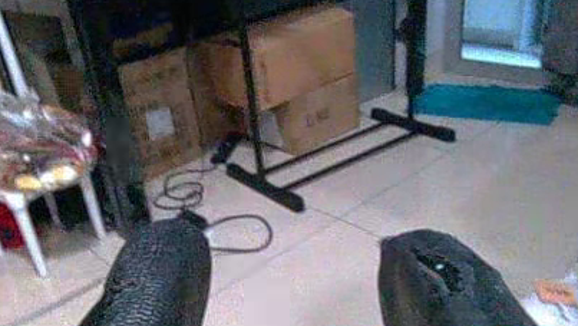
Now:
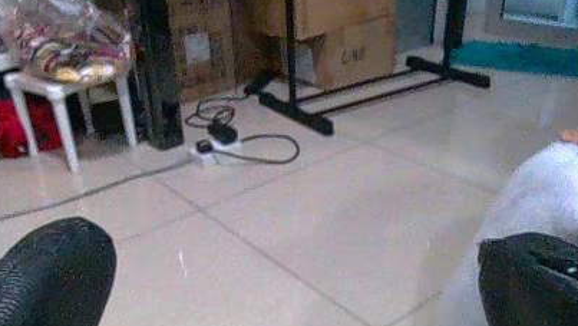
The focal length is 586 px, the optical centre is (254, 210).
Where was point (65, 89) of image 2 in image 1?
[26, 197]
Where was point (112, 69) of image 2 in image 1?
[73, 172]
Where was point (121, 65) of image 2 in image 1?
[82, 167]
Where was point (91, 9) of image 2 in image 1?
[46, 113]
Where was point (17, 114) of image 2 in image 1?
out of view
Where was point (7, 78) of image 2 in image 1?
out of view
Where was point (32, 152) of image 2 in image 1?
out of view
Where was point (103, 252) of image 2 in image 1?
on the gripper
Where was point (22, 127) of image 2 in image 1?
out of view
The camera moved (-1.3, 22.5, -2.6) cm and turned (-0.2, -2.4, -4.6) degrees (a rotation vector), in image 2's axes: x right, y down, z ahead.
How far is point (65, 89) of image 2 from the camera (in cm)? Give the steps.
In image 1: (26, 197)
Lens distortion: small
Corrected for the turn = (26, 197) rotated by (0.2, 2.4, 4.6) degrees = (56, 178)
Disparity in y = 178 − 89 = 89 px
Pixels from centre = 178 − 210 = -32 px
Depth = (focal length × move down − pixels from centre × move ahead) ÷ disparity = (586 × 22.5 − (-32) × (-2.6)) ÷ 89 = (13185 − 83.2) ÷ 89 = 13101.8 ÷ 89 = 147.2 cm
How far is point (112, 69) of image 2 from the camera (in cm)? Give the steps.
In image 1: (73, 172)
Lens distortion: small
Corrected for the turn = (73, 172) rotated by (0.2, 2.4, 4.6) degrees = (103, 157)
Disparity in y = 157 − 69 = 88 px
Pixels from centre = 157 − 210 = -53 px
Depth = (focal length × move down − pixels from centre × move ahead) ÷ disparity = (586 × 22.5 − (-53) × (-2.6)) ÷ 88 = (13185 − 137.8) ÷ 88 = 13047.2 ÷ 88 = 148.3 cm
